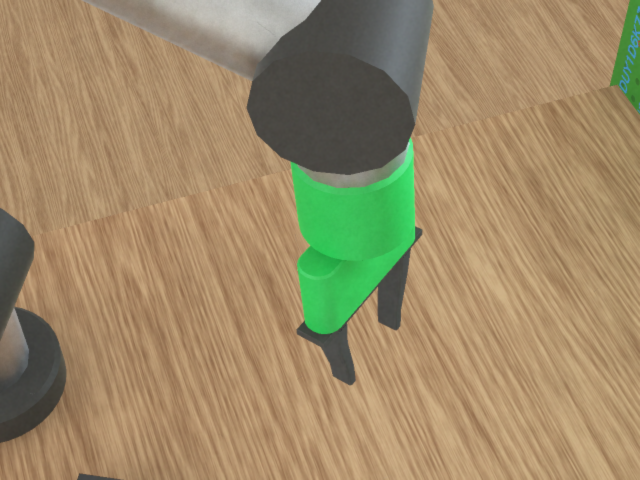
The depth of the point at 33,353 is 38 inches.
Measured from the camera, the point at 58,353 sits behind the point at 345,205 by 11 inches.
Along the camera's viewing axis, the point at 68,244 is 43 inches out.
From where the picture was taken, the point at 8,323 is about 36 inches away.
